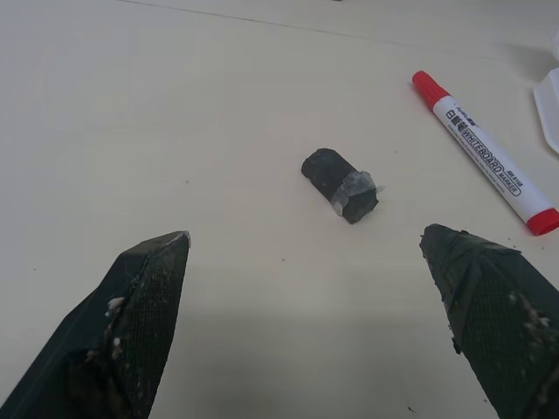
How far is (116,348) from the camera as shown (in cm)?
5.9

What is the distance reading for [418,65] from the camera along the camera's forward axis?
26.2cm

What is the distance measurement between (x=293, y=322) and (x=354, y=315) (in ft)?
0.073

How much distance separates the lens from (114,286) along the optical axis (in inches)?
2.62

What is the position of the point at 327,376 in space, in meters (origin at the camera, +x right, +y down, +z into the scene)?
(0.015, 0.053, 0.109)

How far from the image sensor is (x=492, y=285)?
2.78 inches

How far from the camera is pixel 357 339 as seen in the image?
115 mm

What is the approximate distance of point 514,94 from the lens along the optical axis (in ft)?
0.823

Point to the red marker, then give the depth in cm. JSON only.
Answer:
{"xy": [485, 153], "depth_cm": 19.0}

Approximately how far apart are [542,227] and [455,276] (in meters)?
0.117

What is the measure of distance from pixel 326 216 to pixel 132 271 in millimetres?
106

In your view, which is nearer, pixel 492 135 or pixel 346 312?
pixel 346 312

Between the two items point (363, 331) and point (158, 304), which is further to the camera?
point (363, 331)

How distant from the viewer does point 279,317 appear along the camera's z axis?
0.401 feet

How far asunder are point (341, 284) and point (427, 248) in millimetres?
46

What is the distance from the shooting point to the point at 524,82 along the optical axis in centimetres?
26.3

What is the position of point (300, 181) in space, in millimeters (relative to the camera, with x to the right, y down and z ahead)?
(11, -15, 173)

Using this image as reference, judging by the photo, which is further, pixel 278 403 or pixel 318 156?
pixel 318 156
